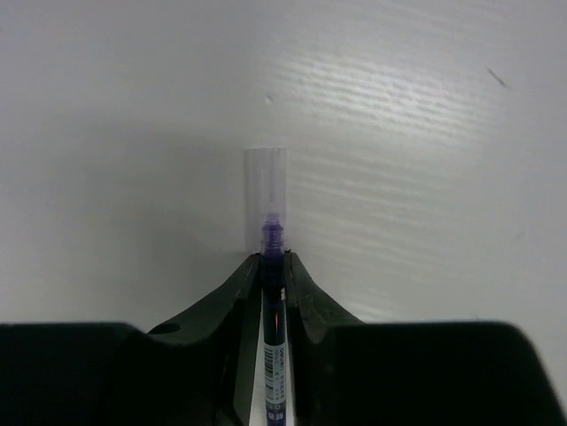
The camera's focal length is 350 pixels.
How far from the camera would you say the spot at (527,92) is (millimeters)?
145 millimeters.
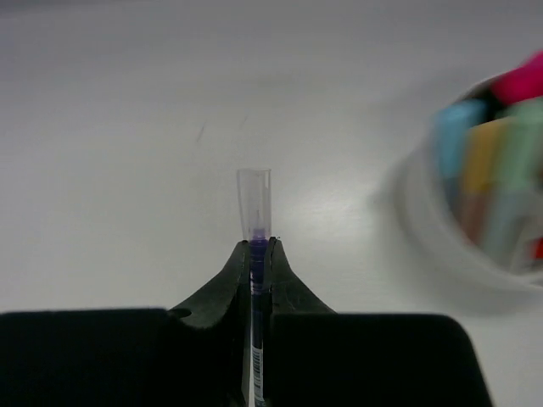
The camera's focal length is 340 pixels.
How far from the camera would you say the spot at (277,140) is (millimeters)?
327 millimeters.
